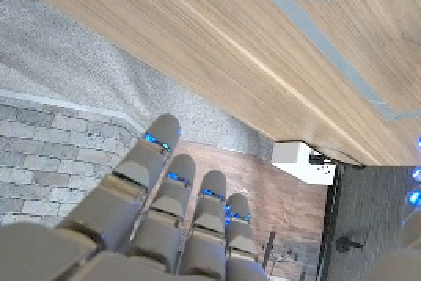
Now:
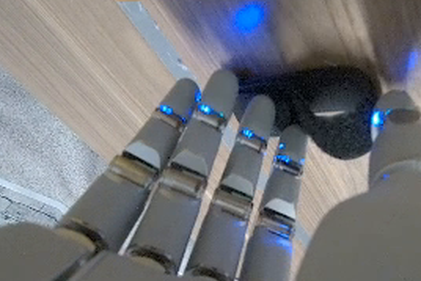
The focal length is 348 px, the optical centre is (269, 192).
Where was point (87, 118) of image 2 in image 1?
[128, 21]
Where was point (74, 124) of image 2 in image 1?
[115, 34]
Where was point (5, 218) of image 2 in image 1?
[88, 136]
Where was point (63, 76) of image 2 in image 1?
out of view
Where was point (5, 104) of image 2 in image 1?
[52, 36]
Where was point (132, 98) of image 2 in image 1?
out of view
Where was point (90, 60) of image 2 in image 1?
out of view
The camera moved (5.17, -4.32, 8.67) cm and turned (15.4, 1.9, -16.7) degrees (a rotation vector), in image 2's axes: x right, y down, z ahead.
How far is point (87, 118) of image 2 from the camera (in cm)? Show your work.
Match in image 1: (128, 21)
Lens distortion: small, but non-square pixels can throw off triangulation
Depth by eye ≈ 35.4 cm
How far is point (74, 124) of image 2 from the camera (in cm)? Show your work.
Match in image 1: (115, 34)
Lens distortion: small, but non-square pixels can throw off triangulation
Depth by eye ≈ 38.9 cm
